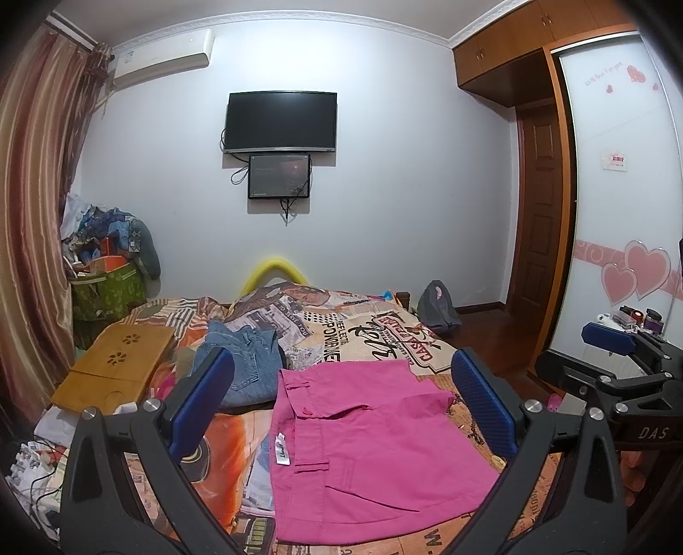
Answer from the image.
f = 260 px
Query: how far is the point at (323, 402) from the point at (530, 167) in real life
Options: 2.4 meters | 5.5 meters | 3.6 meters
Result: 2.4 meters
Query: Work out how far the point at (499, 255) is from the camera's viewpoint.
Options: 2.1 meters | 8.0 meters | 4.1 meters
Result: 2.1 meters
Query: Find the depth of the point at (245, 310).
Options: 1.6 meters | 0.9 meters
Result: 0.9 meters
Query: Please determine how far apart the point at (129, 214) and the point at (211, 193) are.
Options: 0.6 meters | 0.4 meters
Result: 0.6 meters
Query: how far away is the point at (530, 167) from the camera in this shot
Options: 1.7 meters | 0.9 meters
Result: 1.7 meters
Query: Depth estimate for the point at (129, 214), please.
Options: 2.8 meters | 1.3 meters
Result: 1.3 meters
